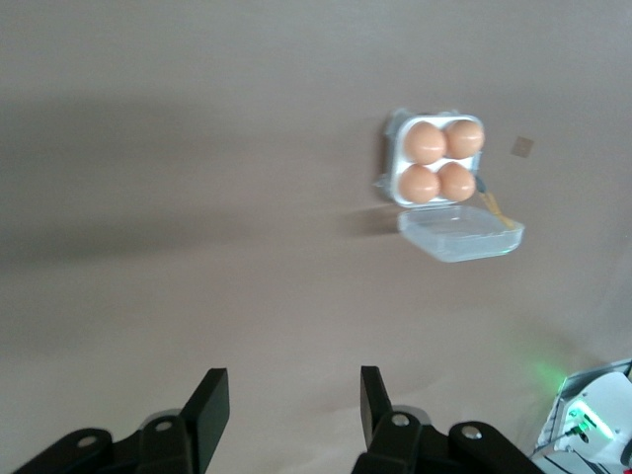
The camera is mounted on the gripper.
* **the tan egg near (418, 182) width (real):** 44 mm
